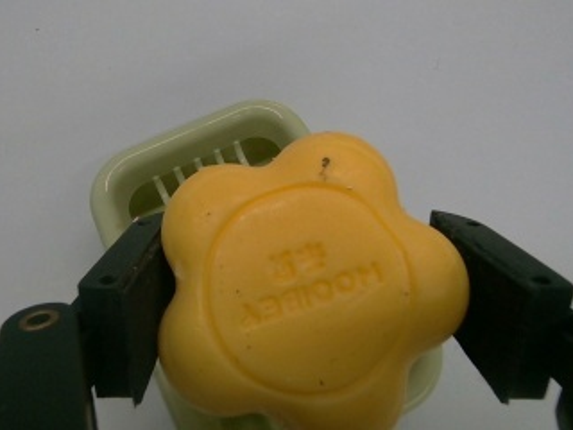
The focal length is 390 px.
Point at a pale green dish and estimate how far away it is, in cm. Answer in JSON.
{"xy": [246, 131], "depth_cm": 15.4}
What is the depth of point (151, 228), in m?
0.087
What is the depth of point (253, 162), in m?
0.166
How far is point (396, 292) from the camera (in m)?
0.066
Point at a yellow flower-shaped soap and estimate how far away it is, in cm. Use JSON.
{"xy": [321, 296], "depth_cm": 6.6}
